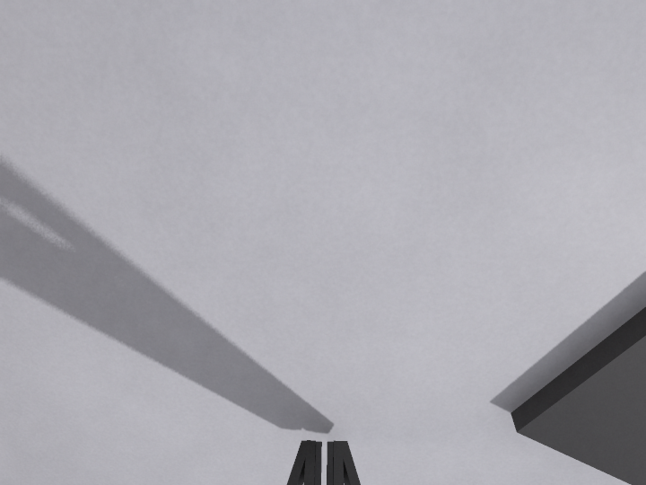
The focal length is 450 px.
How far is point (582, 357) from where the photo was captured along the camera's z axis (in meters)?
0.075

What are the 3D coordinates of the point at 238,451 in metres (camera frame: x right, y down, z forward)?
(-0.019, 0.046, 0.099)

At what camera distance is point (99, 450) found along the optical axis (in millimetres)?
104

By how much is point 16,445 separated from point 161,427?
0.039 m

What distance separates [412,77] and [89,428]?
0.323ft

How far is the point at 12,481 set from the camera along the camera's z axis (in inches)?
4.51

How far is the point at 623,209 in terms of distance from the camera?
0.201 ft

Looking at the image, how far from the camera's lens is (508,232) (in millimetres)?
65

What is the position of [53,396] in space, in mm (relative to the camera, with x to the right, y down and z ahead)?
(-57, 32, 94)

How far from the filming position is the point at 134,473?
0.353 feet

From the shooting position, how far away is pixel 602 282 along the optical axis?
6.8 centimetres

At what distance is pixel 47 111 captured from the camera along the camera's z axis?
0.201 feet

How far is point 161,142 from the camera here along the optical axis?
6.2 cm

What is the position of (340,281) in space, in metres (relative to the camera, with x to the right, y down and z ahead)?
(0.003, 0.006, 0.072)
